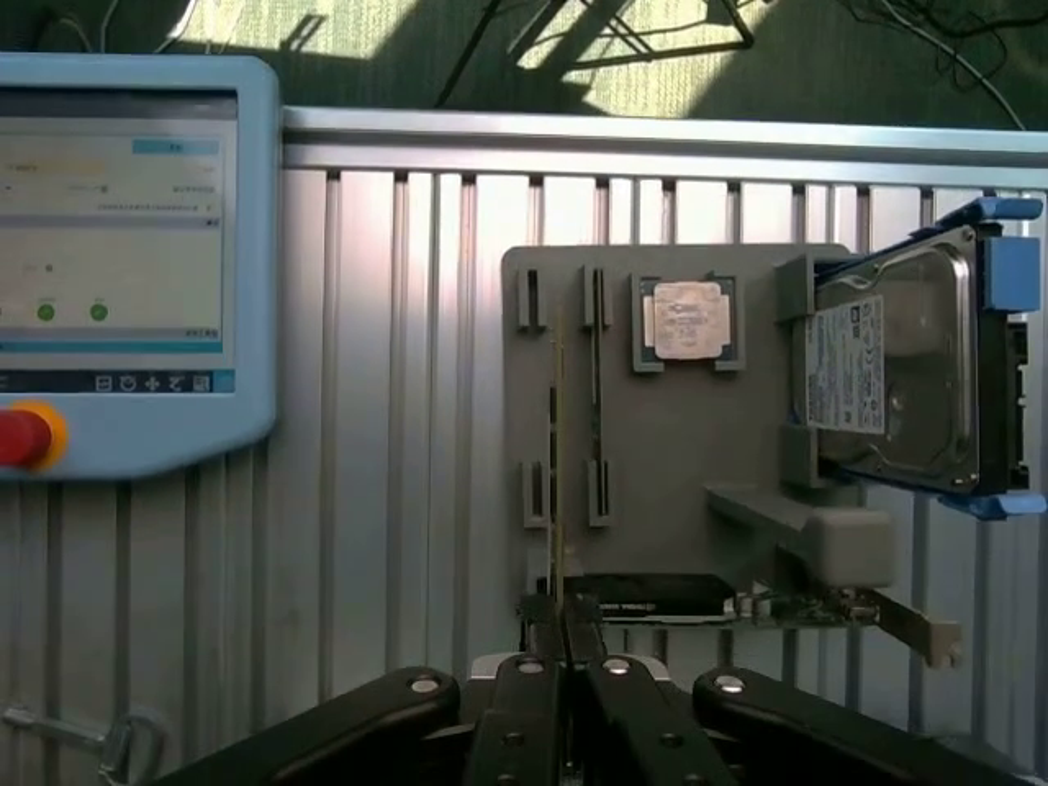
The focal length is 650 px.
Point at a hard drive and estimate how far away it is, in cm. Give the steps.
Pixel: (907, 377)
Opposite edges: (908, 242), (911, 486)
Size in the image = sqrt((911 - 908)^2 + (486 - 242)^2) = 244 px
True size: about 10.3 cm
Depth = focal length * true size / size in the image = 650 * 10.3 / 244 = 27.4 cm
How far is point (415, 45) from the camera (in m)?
1.215
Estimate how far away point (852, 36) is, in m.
1.238
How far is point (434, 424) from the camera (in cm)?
37.9
